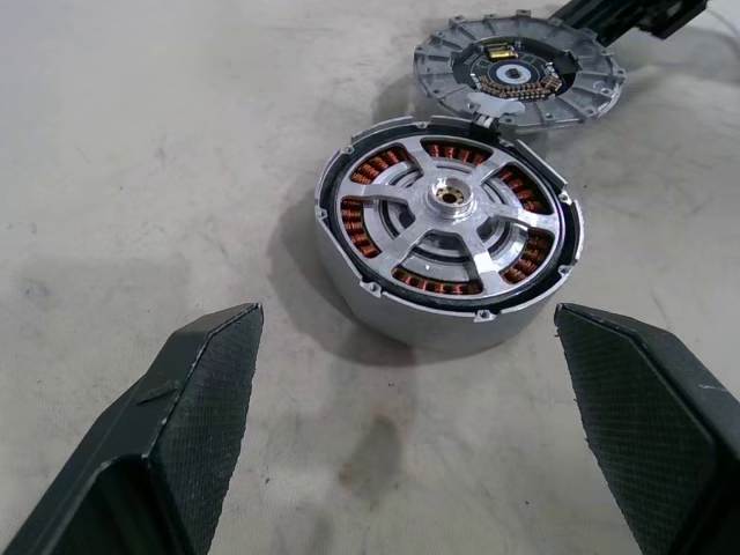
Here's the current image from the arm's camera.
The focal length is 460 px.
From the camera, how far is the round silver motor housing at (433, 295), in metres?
About 0.144 m.

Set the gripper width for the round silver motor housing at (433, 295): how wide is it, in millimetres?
Around 92 mm, I'd say.

